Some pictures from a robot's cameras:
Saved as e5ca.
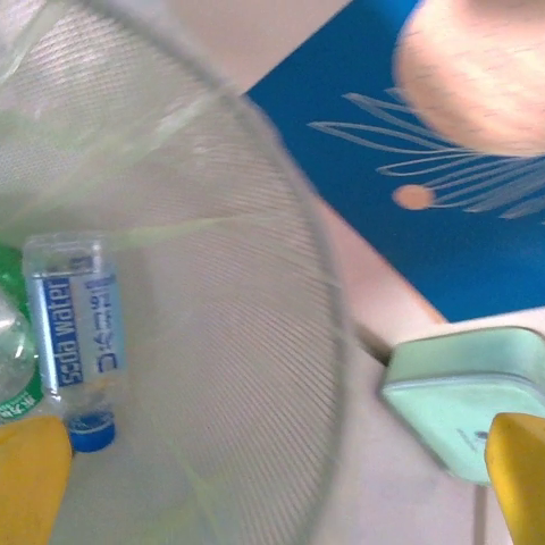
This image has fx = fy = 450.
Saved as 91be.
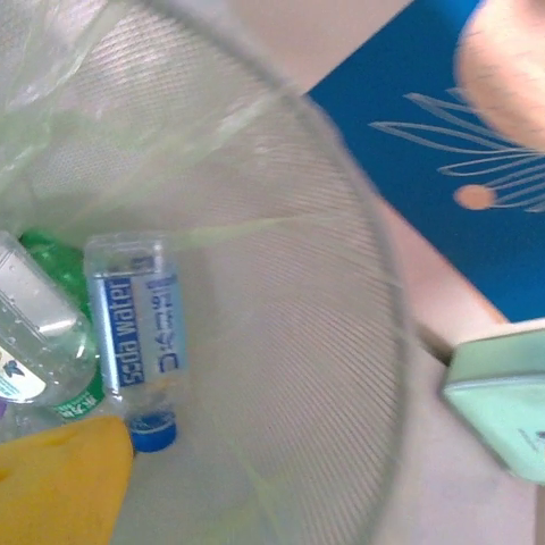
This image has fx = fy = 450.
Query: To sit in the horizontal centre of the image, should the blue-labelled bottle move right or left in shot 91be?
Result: Right.
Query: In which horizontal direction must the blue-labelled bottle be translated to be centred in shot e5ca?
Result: Right.
